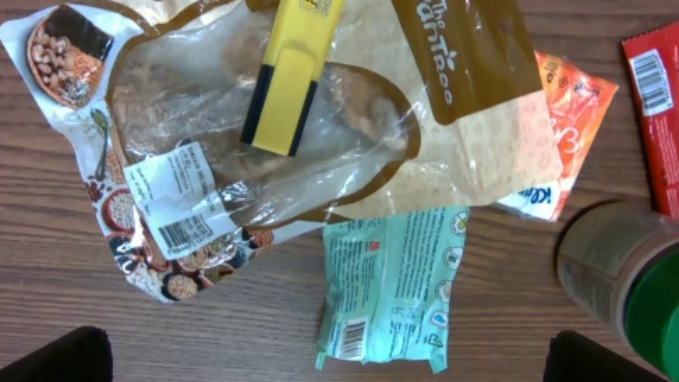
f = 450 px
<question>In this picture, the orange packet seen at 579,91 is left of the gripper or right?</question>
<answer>right</answer>
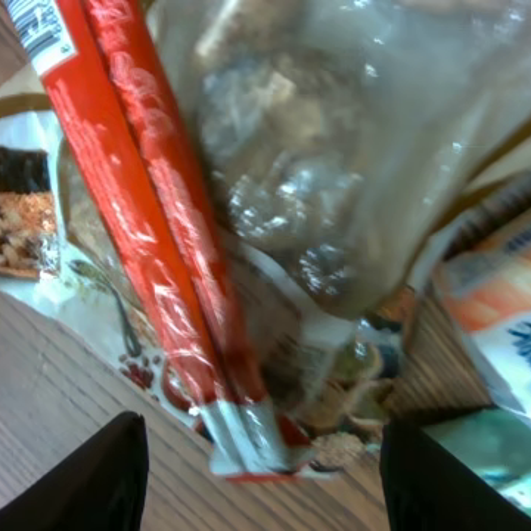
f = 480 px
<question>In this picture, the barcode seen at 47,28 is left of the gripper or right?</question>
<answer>left</answer>
